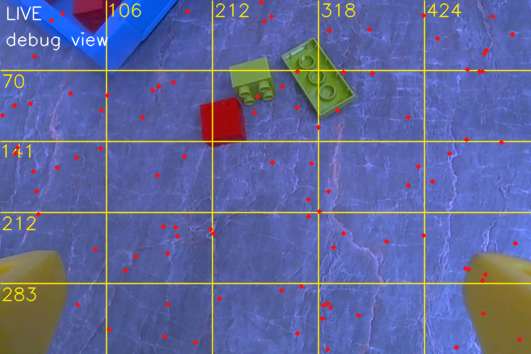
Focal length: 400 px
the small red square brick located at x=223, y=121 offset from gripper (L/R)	Left 3.3cm.
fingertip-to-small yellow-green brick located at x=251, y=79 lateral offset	Left 1.0cm.
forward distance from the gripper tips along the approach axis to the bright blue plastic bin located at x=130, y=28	27.2cm.
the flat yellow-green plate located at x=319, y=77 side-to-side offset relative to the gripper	Right 4.5cm.
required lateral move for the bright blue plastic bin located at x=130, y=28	Left.
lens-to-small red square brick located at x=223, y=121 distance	32.0cm.
